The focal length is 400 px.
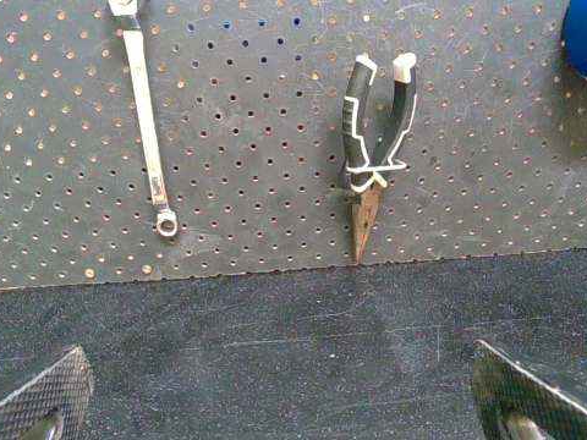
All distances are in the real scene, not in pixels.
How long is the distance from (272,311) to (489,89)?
25.1 centimetres

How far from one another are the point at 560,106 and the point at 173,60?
1.029ft

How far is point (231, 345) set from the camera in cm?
30.0

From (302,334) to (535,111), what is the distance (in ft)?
0.86

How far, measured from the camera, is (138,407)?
25.5 centimetres

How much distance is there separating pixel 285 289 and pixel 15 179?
9.74 inches

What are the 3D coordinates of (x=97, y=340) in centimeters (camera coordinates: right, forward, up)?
(-15.6, 30.3, -9.6)

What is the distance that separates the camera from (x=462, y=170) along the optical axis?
35.2cm

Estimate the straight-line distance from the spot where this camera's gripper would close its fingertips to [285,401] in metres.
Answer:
0.18

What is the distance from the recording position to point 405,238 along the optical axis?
1.227 ft

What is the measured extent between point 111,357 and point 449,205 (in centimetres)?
30.9

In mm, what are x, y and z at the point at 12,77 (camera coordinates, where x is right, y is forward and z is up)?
(-213, 287, 109)

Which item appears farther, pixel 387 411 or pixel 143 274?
pixel 143 274

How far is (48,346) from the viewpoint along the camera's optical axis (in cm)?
29.8

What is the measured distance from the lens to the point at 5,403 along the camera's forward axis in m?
0.07

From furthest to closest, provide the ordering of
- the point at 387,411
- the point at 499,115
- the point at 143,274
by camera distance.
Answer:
the point at 143,274 → the point at 499,115 → the point at 387,411

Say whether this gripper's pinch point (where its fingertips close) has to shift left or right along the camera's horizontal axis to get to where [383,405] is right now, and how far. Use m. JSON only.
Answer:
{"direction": "right", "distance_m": 0.063}

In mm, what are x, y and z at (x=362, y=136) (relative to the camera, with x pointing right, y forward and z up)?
(54, 319, 66)

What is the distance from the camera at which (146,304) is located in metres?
0.34

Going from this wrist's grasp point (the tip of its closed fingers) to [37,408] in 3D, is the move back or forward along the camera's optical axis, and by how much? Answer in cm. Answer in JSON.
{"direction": "back", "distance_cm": 1.8}

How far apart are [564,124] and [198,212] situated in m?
0.32

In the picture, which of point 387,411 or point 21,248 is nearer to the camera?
point 387,411

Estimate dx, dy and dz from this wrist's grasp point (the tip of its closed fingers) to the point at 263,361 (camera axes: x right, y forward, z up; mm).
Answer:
(-16, 191, -67)

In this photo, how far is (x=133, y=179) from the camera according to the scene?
1.068 ft

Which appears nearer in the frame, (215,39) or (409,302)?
(215,39)

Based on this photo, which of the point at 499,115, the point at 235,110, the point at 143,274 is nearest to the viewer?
the point at 235,110

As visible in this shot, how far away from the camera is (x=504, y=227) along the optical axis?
0.38m
